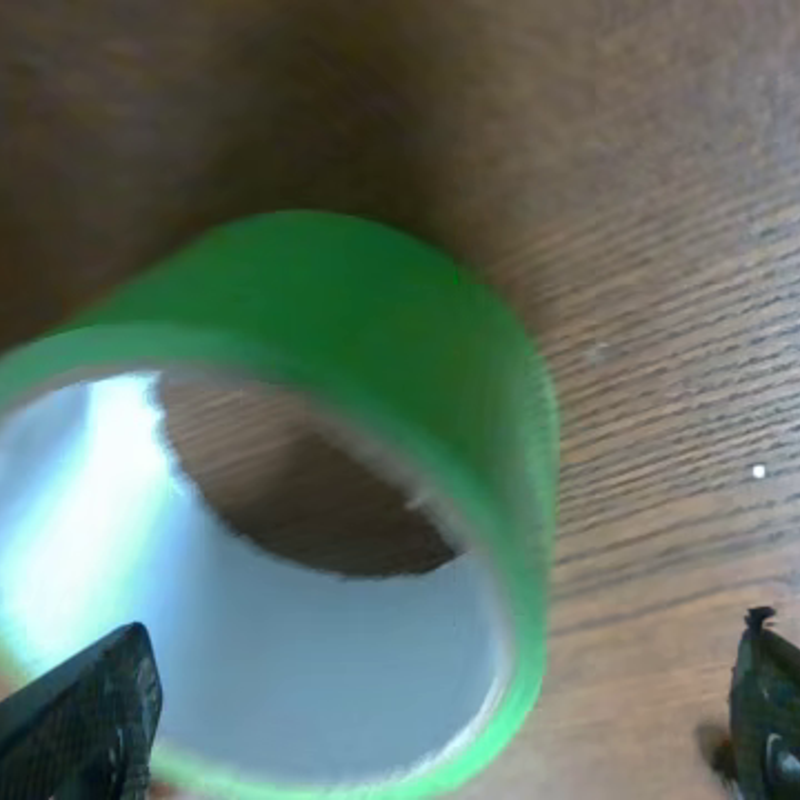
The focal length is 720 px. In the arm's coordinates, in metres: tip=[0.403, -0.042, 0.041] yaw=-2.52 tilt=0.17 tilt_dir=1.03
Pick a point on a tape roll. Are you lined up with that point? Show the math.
Tape roll: pixel (352, 685)
Spot straight below the gripper: (491, 446)
Error right in the picture ≈ -0.022 m
Error up in the picture ≈ -0.038 m
Picture right, in the arm's axes = (cos(yaw), sin(yaw)) = (cos(-2.52), sin(-2.52)) = (-0.813, -0.582)
Picture up, in the arm's axes = (-sin(yaw), cos(yaw)) = (0.582, -0.813)
Move = error right × picture right + error up × picture up = -0.022 × (-0.813, -0.582) + (-0.038) × (0.582, -0.813) = (-0.004, 0.044) m
New position = tip + move = (0.403, -0.042) + (-0.004, 0.044) = (0.399, 0.002) m
Distance to move = √((-0.004)² + 0.044²) = 0.044 m
Lined up (within 0.02 m)? 0.044 ≥ 0.02, so no
